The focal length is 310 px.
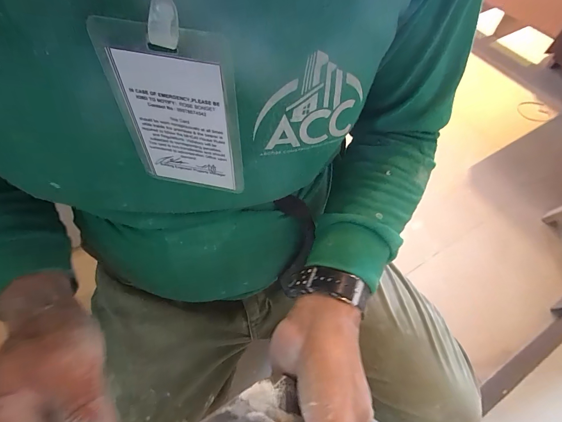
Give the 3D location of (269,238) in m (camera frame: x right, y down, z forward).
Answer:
(-0.012, 0.028, 0.313)

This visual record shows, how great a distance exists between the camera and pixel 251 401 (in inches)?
8.94

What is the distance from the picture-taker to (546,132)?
1.118 meters

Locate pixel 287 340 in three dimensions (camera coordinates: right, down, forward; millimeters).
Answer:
(5, 104, 247)

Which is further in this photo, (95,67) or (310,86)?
(310,86)

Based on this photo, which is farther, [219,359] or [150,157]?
[219,359]

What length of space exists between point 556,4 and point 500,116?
0.416 m

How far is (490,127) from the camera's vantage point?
3.332 feet

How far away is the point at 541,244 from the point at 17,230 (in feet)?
3.445

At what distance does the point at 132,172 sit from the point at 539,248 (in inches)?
38.41

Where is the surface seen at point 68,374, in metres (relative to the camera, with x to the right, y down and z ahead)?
(-0.125, 0.096, 0.184)

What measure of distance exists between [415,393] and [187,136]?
0.393 m

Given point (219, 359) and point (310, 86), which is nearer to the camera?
point (310, 86)

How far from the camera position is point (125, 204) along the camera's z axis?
23.3 centimetres

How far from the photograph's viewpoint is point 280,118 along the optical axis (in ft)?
0.685

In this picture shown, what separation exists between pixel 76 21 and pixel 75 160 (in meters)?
0.081

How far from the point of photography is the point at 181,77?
0.153 metres

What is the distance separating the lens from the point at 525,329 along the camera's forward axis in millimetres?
701

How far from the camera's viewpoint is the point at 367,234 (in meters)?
0.267

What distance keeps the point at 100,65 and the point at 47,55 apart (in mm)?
23

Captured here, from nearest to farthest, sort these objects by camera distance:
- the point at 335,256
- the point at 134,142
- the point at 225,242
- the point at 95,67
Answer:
the point at 95,67
the point at 134,142
the point at 335,256
the point at 225,242

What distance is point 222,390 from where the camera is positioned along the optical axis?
1.302 ft

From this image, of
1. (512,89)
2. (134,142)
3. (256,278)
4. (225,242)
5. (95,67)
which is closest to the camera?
(95,67)
